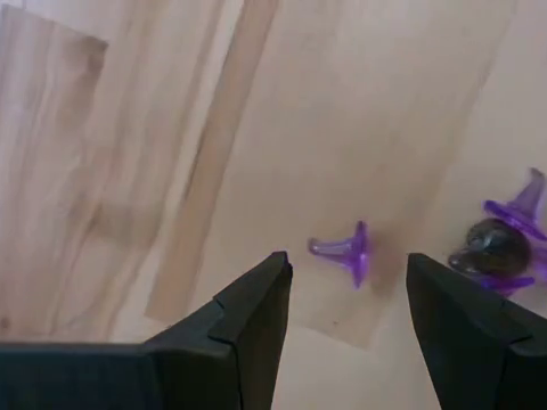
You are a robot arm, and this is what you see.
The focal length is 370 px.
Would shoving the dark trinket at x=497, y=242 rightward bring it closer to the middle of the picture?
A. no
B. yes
A.

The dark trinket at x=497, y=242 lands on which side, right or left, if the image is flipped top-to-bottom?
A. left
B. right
B.

